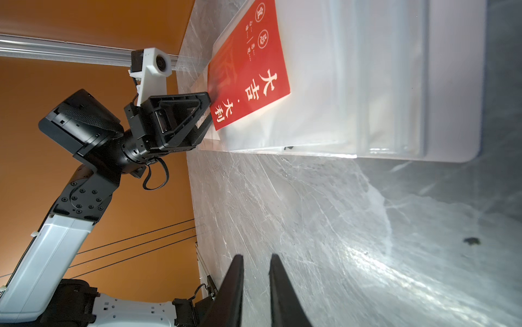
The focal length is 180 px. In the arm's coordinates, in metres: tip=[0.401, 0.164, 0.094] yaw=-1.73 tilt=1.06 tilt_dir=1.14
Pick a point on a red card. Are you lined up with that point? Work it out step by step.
Red card: pixel (247, 68)
Going straight down, the gripper lands at: (353, 220)
Gap right in the image ≈ -0.118 m
Gap up in the image ≈ 0.115 m
Image right, in the arm's axes = (cos(yaw), sin(yaw)) = (cos(-1.73), sin(-1.73)) = (-0.159, -0.987)
Image up, in the arm's axes = (-sin(yaw), cos(yaw)) = (0.987, -0.159)
Move = gap right · image right + gap up · image up = -0.118 · (-0.159, -0.987) + 0.115 · (0.987, -0.159) = (0.132, 0.098) m
New position = tip + move = (0.401, 0.164) + (0.132, 0.098) = (0.533, 0.262) m
Length of the move = √(0.132² + 0.098²) = 0.164 m
Lined up (within 0.02 m)? 0.164 ≥ 0.02, so no
